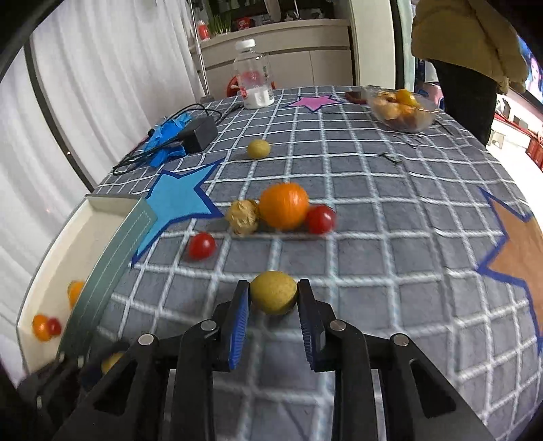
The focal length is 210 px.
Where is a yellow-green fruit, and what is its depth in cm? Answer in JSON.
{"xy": [273, 296], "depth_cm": 10.5}
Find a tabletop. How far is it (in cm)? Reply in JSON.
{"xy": [390, 237], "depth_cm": 14.4}
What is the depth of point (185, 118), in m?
0.423
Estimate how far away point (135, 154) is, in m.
0.374
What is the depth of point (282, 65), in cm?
109.6
